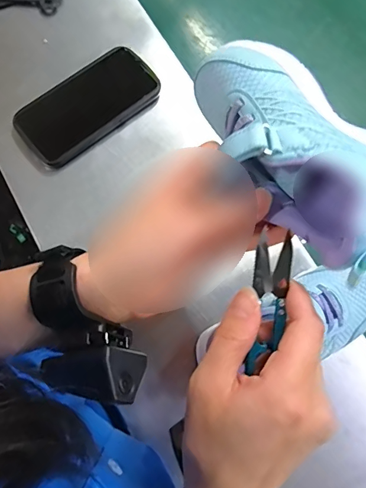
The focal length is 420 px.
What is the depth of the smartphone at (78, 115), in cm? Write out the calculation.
Edge pixels: (27, 147), (149, 66)
Physical size across the view ≈ 16.6 cm
Size in the image = sqrt((149 - 27)^2 + (147 - 66)^2) = 146 px
Distance from the camera = focal length * physical size / size in the image = 420 * 16.6 / 146 = 47.8 cm
